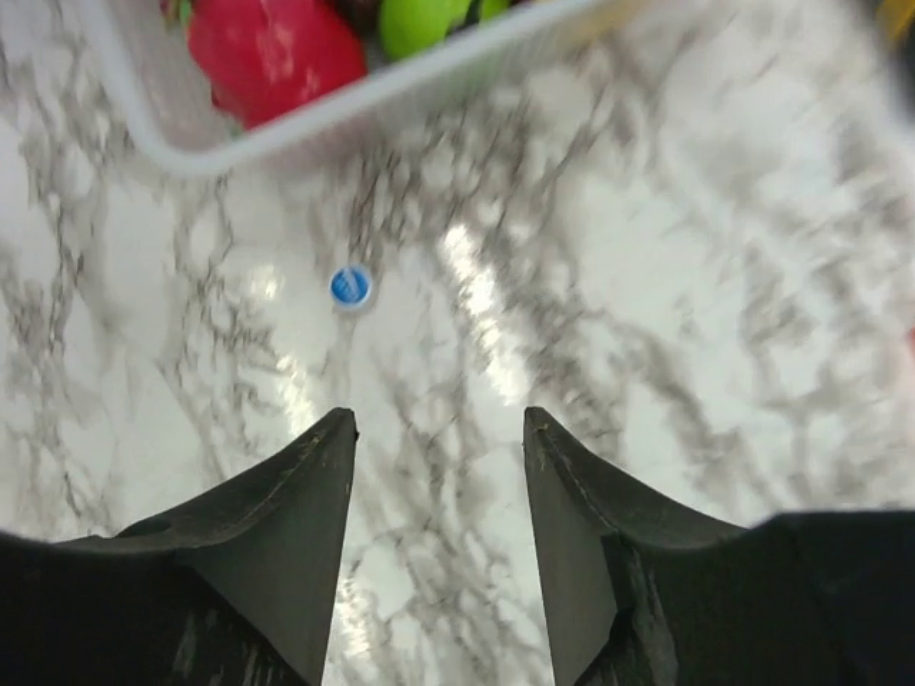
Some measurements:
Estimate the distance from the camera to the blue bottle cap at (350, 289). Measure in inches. Roughly 14.0 in.
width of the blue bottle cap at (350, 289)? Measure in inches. Approximately 1.0 in.
